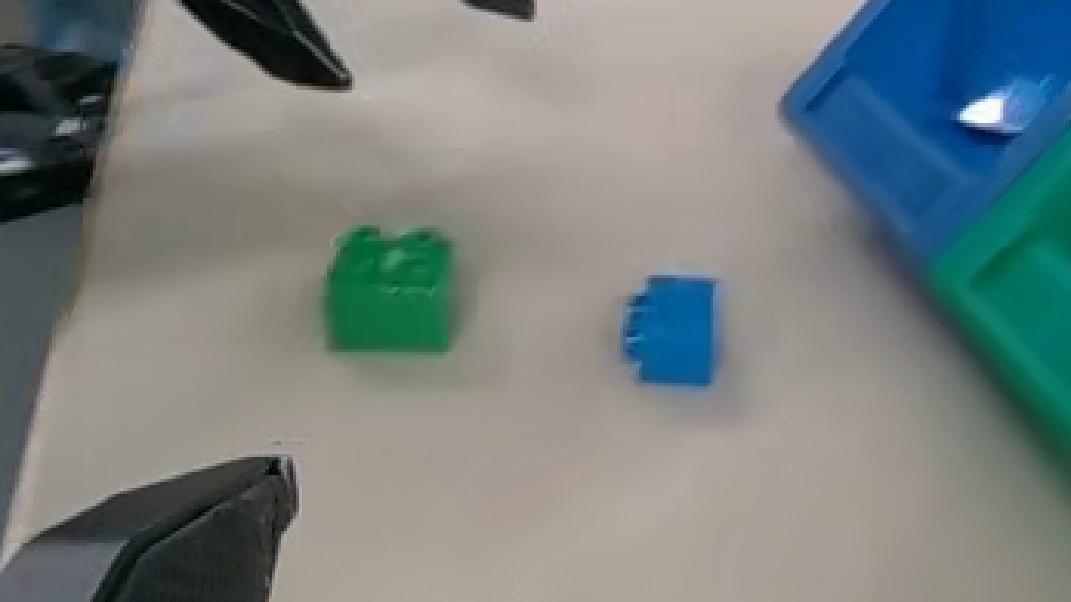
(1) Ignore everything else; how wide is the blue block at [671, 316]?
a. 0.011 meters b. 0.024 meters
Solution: b. 0.024 meters
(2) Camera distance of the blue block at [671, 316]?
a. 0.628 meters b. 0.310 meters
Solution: b. 0.310 meters
